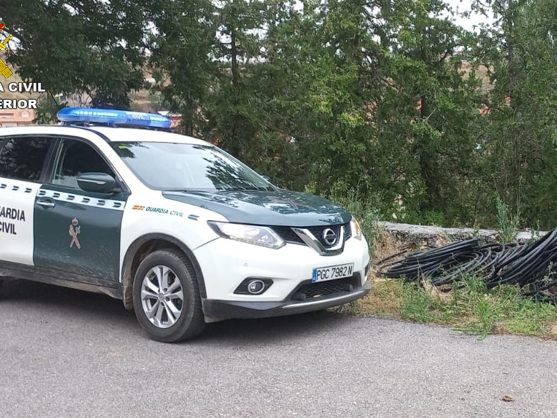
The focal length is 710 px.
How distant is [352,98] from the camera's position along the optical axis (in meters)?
15.2

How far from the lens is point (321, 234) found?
6.05 m

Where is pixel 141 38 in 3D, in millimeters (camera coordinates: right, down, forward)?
(-2887, -3613, 15152)

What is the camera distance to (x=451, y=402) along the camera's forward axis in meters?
4.36

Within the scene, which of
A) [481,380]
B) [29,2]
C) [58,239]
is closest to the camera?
[481,380]

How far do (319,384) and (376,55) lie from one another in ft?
38.7

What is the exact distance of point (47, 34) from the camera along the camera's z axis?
12528 mm

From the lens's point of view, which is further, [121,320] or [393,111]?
[393,111]

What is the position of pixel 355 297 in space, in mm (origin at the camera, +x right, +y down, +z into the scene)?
(685, 790, 6269)

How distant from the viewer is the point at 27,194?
701 cm

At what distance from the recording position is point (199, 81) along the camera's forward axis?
16606mm

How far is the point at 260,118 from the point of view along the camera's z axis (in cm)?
1786

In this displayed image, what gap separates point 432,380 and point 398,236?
5.06 metres

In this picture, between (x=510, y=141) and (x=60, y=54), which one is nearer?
(x=60, y=54)

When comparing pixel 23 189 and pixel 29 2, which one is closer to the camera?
pixel 23 189

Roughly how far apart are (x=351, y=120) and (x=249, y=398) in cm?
1063

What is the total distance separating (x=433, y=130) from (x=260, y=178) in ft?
27.5

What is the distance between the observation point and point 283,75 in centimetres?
1764

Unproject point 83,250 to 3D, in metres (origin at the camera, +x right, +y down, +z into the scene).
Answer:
(-1.76, 0.38, 6.50)

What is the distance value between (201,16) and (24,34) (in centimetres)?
513

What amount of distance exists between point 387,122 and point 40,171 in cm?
977

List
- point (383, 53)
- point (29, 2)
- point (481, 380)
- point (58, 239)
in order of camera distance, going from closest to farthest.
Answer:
point (481, 380)
point (58, 239)
point (29, 2)
point (383, 53)

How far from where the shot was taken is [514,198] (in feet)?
52.7
